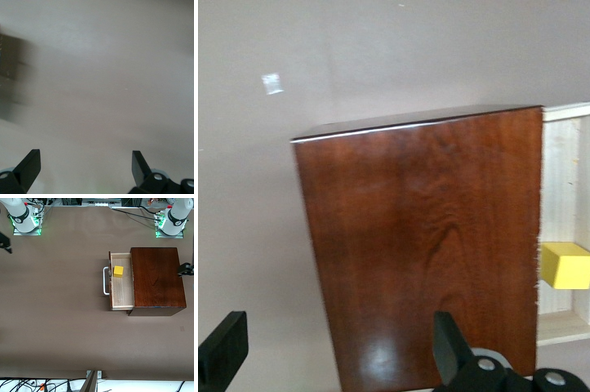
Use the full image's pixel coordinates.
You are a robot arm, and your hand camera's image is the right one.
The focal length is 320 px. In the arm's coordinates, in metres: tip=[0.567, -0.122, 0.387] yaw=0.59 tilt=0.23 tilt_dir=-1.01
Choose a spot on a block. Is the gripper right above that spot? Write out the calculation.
Block: pixel (568, 265)
Going straight down, the gripper lands at: (351, 204)
Error right in the picture ≈ 0.277 m
Error up in the picture ≈ -0.102 m
Picture right, in the arm's axes = (cos(yaw), sin(yaw)) = (cos(0.59), sin(0.59)) = (0.831, 0.556)
Picture up, in the arm's axes = (-sin(yaw), cos(yaw)) = (-0.556, 0.831)
Move = error right * picture right + error up * picture up = 0.277 * (0.831, 0.556) + (-0.102) * (-0.556, 0.831) = (0.287, 0.069) m
New position = tip + move = (0.567, -0.122) + (0.287, 0.069) = (0.854, -0.053) m
Distance to move = sqrt(0.287^2 + 0.069^2) = 0.295 m
Lined up (within 0.02 m)? 0.295 >= 0.02, so no
